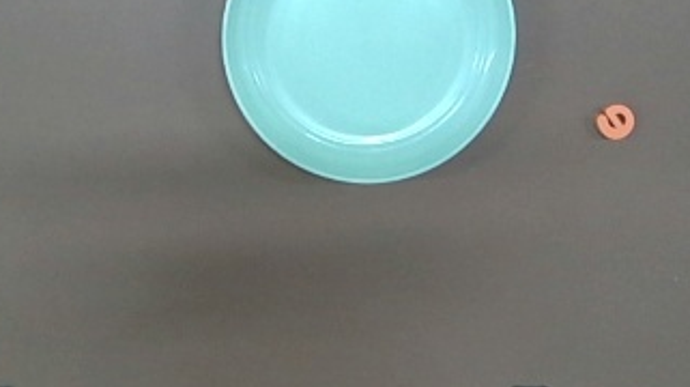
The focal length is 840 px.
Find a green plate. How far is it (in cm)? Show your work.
Position in the image: (370, 26)
Edge pixels: (224, 36), (514, 36)
Span in the image = 514 − 224 = 290 px
Actual span ≈ 19.5 cm
Depth = focal length × actual span / span in the image = 840 × 19.5 / 290 = 56.5 cm
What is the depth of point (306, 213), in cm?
59.9
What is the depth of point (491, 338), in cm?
61.8
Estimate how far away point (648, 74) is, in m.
0.596
